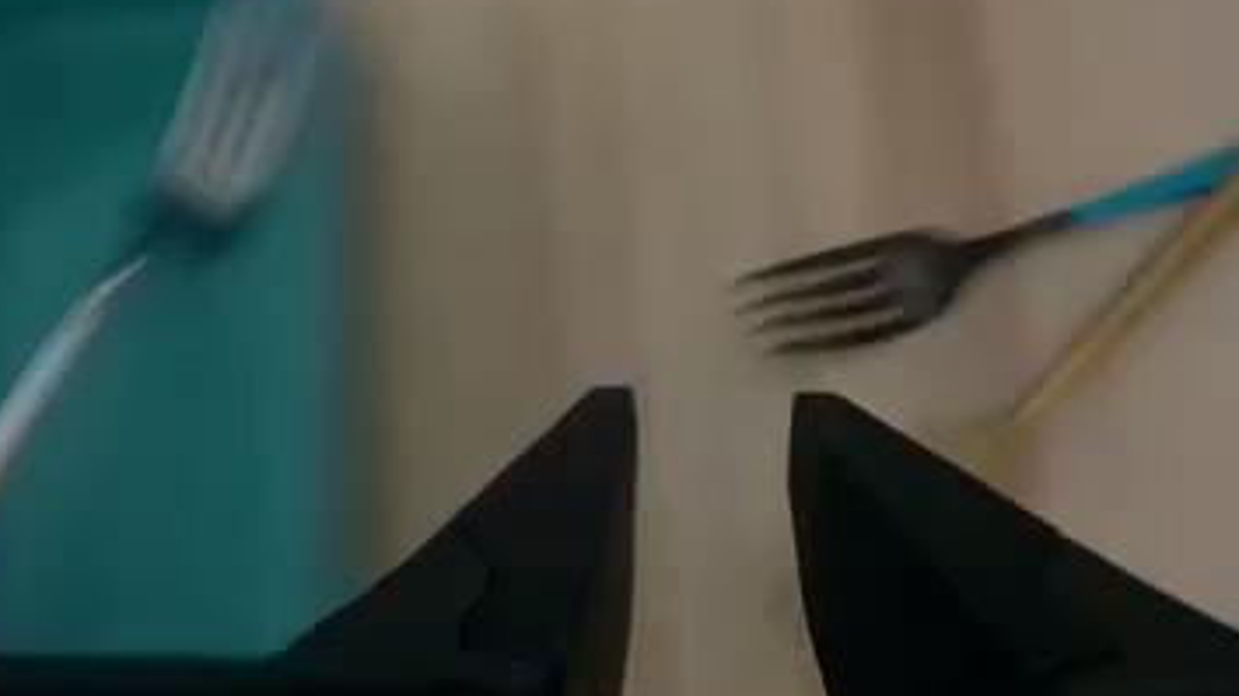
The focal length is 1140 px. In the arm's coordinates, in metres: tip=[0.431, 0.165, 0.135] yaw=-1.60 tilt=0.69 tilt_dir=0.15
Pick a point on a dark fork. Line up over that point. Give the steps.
Dark fork: pixel (852, 295)
Where the gripper would land: (777, 555)
Offset right in the image ≈ 0.018 m
Offset up in the image ≈ 0.056 m
Image right, in the arm's axes = (cos(yaw), sin(yaw)) = (cos(-1.60), sin(-1.60)) = (-0.029, -1.000)
Image up, in the arm's axes = (-sin(yaw), cos(yaw)) = (1.000, -0.029)
Move = offset right × image right + offset up × image up = 0.018 × (-0.029, -1.000) + 0.056 × (1.000, -0.029) = (0.055, -0.020) m
Target = tip + move = (0.431, 0.165) + (0.055, -0.020) = (0.486, 0.145) m
Distance to move = √(0.055² + (-0.020)²) = 0.059 m
Lined up before moving (within 0.02 m)? 0.059 ≥ 0.02, so no
